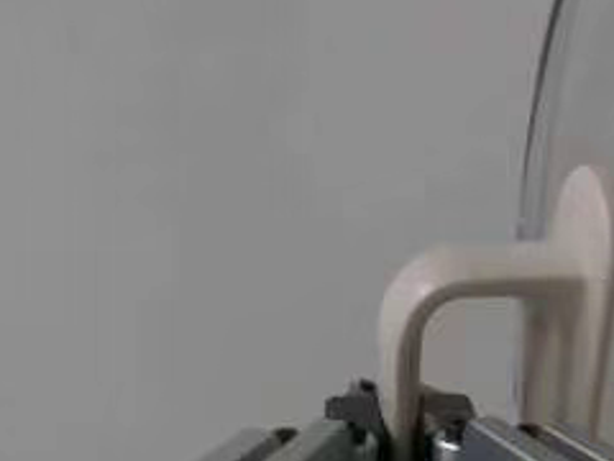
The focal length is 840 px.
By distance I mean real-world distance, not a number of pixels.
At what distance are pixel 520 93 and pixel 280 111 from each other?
5.60 inches

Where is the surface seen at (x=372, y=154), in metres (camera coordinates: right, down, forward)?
(0.039, -0.045, 0.500)

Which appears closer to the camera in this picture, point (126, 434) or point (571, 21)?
point (571, 21)

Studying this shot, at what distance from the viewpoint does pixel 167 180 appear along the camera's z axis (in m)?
0.510

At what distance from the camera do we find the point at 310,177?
505mm

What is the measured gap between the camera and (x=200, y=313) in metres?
0.522

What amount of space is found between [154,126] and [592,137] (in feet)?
0.850

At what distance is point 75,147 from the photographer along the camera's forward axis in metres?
0.511

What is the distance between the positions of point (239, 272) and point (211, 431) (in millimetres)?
103

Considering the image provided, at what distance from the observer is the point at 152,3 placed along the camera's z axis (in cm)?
49.5

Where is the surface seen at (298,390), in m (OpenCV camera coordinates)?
(-0.005, 0.099, 0.527)

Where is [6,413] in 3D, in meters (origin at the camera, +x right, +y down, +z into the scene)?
(-0.188, 0.114, 0.540)

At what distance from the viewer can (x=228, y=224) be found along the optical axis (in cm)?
51.2

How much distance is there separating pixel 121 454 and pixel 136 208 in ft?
0.514

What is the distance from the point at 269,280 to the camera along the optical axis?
20.34 inches

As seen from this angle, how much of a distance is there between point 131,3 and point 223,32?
57mm

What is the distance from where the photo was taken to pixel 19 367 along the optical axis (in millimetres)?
535

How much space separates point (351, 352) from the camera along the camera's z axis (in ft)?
1.700

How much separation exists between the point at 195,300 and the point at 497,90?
8.72 inches
